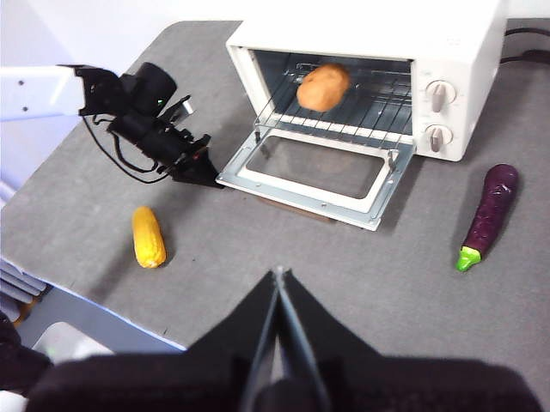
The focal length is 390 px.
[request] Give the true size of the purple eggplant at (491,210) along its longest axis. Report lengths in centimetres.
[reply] ~15.0 centimetres
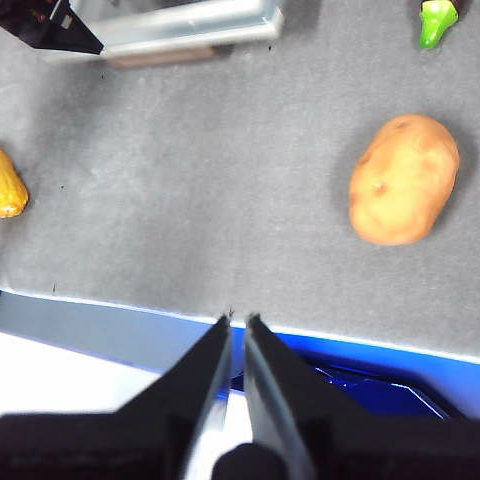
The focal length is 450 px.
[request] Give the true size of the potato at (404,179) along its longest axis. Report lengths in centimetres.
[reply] ~9.1 centimetres
